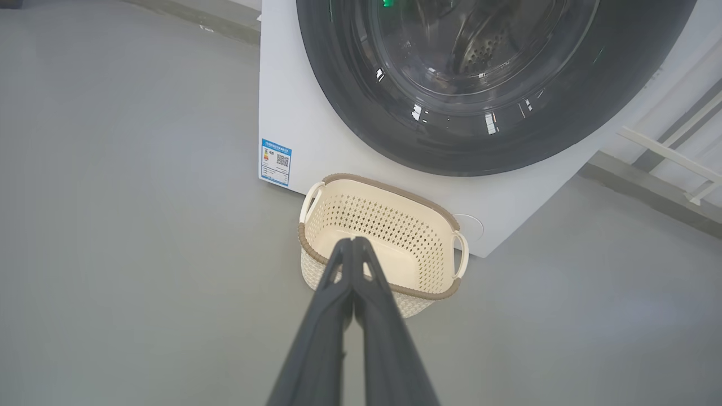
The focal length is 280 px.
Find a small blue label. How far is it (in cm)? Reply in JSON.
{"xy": [274, 153], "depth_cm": 55.1}
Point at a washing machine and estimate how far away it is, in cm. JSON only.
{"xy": [454, 99], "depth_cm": 42.5}
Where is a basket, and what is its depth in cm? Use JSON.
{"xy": [354, 206], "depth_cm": 56.7}
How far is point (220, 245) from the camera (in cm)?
49.2
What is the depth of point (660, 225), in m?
1.092
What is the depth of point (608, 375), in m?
0.521
